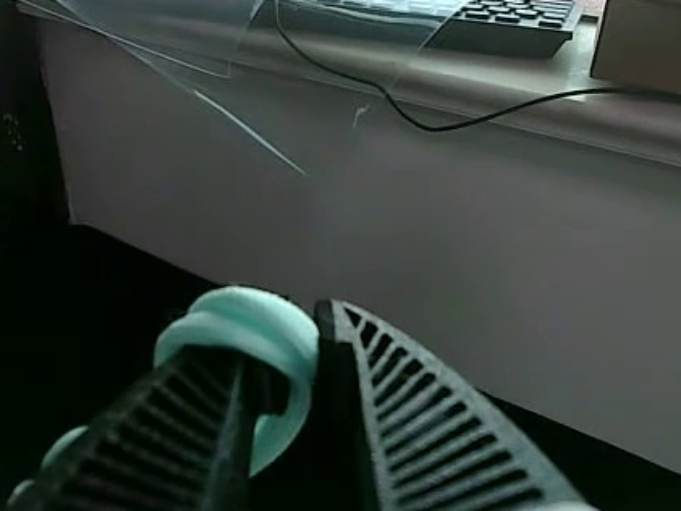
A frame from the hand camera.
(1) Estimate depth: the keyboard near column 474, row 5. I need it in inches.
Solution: Estimated at 19.2 in.
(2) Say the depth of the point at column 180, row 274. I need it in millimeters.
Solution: Looks like 693 mm.
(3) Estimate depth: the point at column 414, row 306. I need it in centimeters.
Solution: It's 53.7 cm away.
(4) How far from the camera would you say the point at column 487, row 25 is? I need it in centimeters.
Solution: It's 44.5 cm away.
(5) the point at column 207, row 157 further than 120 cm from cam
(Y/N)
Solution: N
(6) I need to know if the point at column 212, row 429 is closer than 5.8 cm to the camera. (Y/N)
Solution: N
